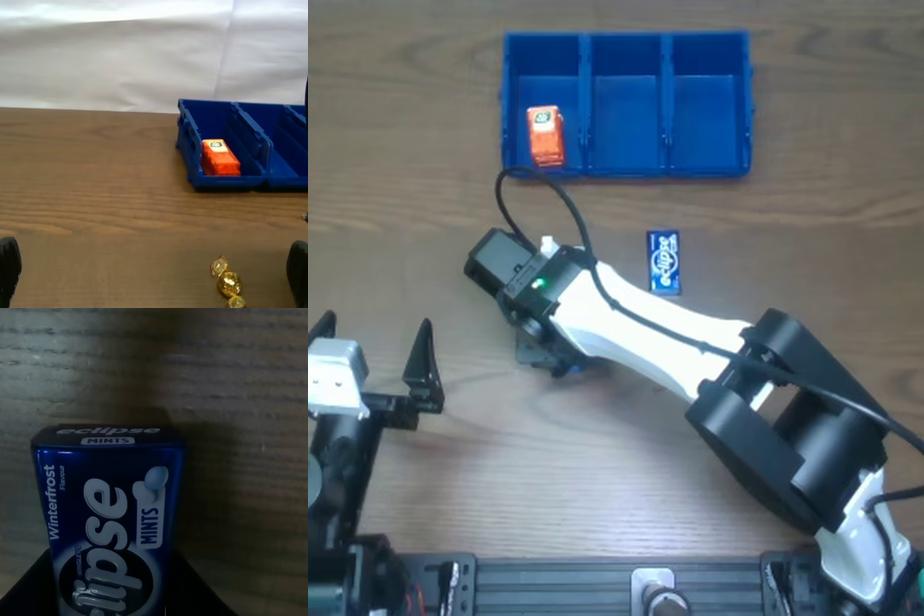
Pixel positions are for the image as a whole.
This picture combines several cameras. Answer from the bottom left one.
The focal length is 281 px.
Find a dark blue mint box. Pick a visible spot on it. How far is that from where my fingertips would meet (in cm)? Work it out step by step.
Where the fingertips would meet: at (118, 550), depth: about 9.9 cm
Dark blue mint box: at (109, 513), depth: about 7.1 cm
Ahead = object depth - fingertip depth = 7.1 - 9.9 = -2.8 cm
Right of the fingertips: about -0.2 cm
Down from the fingertips: about -1.8 cm
Distance = sqrt(ahead^2 + right^2 + down^2) = sqrt((-2.8)^2 + (-0.2)^2 + (-1.8)^2) = 3.3 cm
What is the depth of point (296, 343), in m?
0.08
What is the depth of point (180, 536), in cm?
10.1
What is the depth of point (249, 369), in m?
0.08
